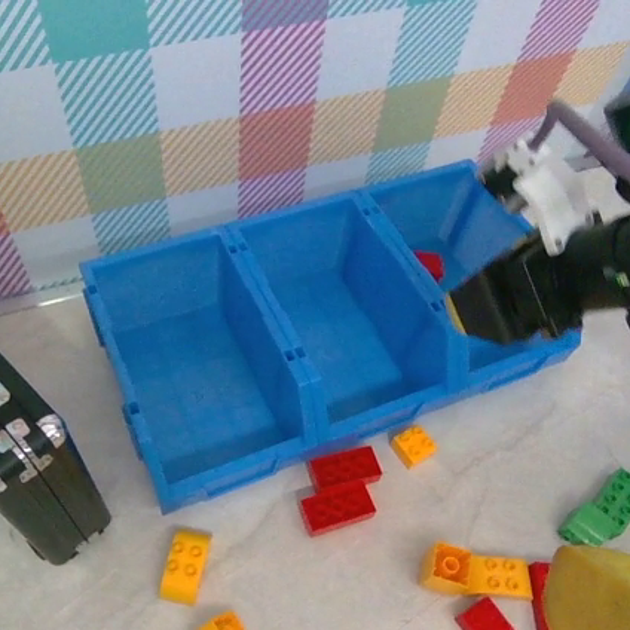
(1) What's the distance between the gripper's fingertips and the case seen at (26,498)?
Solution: 324 mm
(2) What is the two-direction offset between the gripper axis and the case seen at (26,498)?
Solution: left: 144 mm, down: 175 mm
